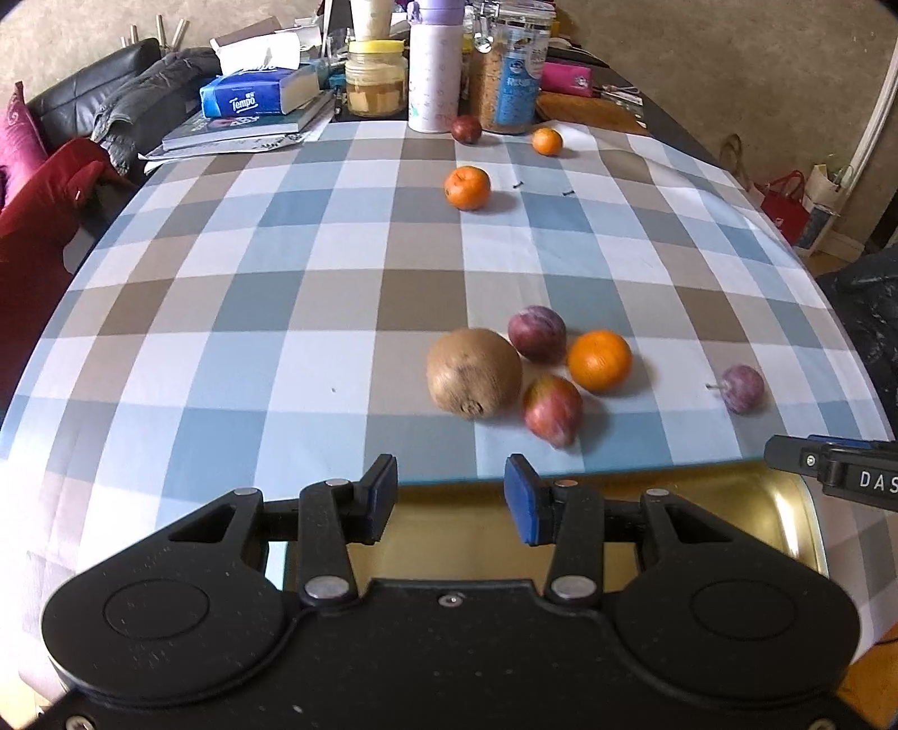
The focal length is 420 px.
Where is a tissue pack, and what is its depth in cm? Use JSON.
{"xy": [253, 99], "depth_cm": 44.7}
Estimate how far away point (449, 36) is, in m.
0.372
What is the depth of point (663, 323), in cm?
30.6
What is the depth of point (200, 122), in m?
0.477
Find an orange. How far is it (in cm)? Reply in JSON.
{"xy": [599, 360], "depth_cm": 24.1}
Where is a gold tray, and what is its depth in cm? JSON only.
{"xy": [730, 506], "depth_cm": 21.4}
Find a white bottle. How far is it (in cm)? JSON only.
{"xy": [435, 68], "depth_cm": 40.2}
